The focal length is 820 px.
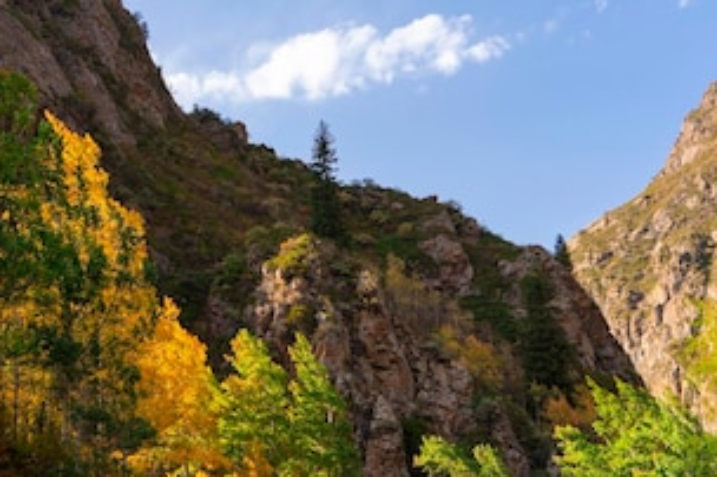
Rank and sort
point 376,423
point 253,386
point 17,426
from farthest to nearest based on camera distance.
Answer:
point 376,423
point 253,386
point 17,426

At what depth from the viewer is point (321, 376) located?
40113 mm

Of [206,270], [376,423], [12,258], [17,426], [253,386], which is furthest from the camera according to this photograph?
[206,270]

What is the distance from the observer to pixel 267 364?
3692 centimetres

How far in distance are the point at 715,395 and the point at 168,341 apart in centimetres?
1741

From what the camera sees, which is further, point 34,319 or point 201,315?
point 201,315

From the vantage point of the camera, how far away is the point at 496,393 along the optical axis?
71.5 meters

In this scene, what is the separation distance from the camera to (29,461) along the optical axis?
17861 millimetres

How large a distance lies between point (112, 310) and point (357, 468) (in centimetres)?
2449

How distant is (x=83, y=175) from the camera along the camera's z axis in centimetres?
1984

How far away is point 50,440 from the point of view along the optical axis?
60.9 feet

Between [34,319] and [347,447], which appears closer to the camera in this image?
[34,319]

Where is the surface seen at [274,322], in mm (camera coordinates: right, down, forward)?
(-5734, 5687, 54708)

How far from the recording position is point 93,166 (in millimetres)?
20693

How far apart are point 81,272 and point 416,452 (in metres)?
43.1

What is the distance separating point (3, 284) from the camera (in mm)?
15738

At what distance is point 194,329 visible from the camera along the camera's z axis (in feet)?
184

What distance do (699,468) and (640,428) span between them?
11.8 feet

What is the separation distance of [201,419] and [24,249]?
14878 millimetres

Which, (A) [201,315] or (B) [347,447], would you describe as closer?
(B) [347,447]

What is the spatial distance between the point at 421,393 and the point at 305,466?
86.5 ft

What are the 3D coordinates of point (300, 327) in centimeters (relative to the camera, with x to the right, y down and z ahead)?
(-395, 593, 5421)

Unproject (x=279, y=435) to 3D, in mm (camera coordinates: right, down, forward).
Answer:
(-3499, 8645, 35300)
